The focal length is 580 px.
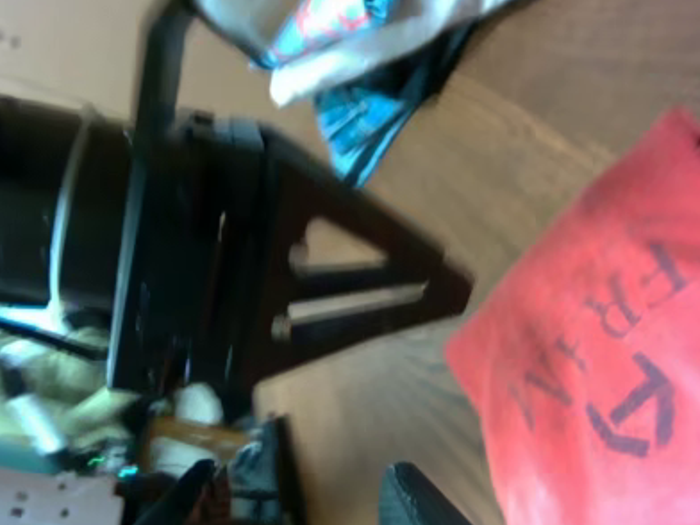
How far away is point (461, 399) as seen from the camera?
36.1 cm

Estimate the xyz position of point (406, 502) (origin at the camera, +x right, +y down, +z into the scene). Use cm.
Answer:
(0.8, 3.5, 8.3)

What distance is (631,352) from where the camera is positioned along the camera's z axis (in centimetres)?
20.6

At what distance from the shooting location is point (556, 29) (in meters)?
0.393

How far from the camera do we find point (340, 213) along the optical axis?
15.2 centimetres

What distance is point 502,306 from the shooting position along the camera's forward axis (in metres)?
0.275

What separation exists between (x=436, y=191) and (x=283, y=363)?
325 mm

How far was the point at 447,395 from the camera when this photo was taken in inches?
14.73

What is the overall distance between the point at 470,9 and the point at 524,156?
0.454 ft

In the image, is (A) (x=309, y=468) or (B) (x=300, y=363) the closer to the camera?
(B) (x=300, y=363)

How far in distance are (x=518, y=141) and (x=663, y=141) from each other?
16.3 centimetres

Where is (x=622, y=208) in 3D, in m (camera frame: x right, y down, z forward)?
(0.103, -0.021, 0.230)

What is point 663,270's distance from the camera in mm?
201

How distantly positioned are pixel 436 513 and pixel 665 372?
152 millimetres

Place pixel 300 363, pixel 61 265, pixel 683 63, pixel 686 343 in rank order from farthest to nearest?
1. pixel 683 63
2. pixel 686 343
3. pixel 300 363
4. pixel 61 265

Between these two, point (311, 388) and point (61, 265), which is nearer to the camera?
point (61, 265)

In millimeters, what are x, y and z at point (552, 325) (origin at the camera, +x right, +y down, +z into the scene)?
(81, 26, 240)

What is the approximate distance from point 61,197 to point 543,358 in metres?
0.190

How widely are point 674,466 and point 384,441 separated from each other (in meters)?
0.250

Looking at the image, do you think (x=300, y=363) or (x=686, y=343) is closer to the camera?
(x=300, y=363)

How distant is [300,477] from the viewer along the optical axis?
51.6 centimetres

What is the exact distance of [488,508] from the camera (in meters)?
0.315

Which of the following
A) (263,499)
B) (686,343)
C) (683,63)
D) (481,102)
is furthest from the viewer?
(263,499)
